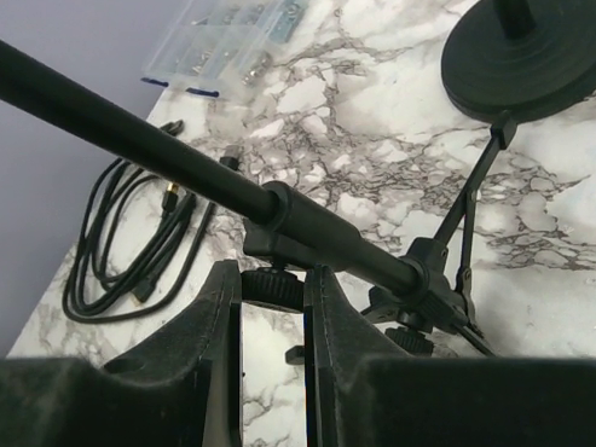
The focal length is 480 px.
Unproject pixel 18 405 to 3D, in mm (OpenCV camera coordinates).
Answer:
(-19, 12, 32)

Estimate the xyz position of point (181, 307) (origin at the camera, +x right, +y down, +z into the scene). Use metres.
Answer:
(-0.098, 0.071, 0.404)

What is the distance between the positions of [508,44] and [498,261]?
0.450ft

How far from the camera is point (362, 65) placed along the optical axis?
39.3 centimetres

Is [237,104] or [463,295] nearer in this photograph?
[463,295]

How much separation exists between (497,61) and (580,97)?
2.16 inches

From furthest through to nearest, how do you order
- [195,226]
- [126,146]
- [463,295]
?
[195,226]
[463,295]
[126,146]

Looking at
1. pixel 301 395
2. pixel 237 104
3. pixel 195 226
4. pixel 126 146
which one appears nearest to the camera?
pixel 126 146

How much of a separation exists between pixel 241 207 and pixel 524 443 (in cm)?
10.7

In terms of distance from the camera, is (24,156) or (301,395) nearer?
(301,395)

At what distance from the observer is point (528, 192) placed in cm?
26.1

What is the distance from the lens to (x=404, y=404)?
0.103ft

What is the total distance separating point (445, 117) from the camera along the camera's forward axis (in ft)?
1.043

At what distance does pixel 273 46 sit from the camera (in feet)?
1.563

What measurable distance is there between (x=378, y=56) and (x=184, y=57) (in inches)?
9.82

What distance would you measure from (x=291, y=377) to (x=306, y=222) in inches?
7.57

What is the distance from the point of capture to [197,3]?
60.1 centimetres

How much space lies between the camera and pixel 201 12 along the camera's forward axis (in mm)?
598

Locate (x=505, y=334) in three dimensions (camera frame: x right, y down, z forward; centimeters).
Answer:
(10.5, 5.6, 23.8)

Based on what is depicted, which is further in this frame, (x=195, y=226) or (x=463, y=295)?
(x=195, y=226)

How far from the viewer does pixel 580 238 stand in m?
0.235

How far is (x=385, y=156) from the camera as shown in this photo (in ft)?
1.102

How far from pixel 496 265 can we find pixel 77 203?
539 millimetres
